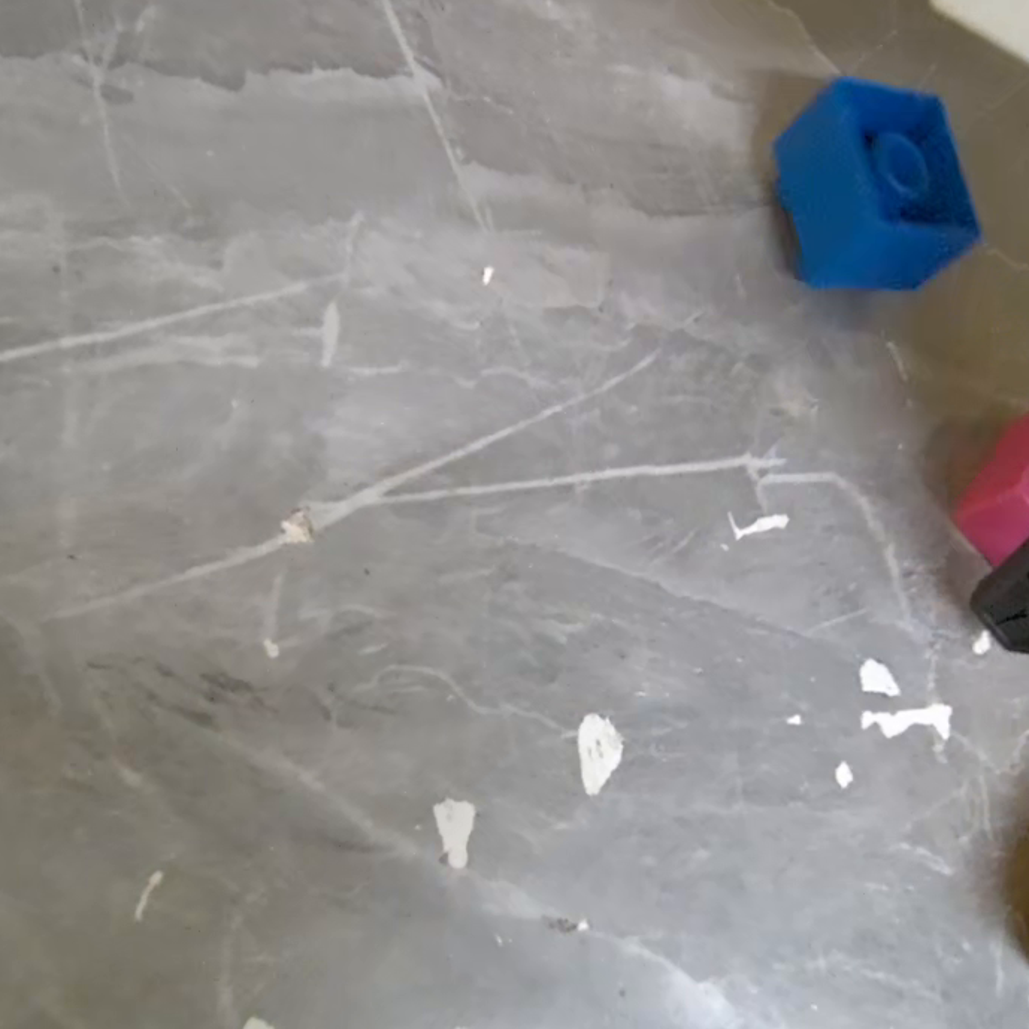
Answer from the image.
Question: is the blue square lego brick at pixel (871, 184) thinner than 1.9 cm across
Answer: no

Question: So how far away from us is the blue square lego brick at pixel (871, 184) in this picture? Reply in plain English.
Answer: About 19.7 cm.

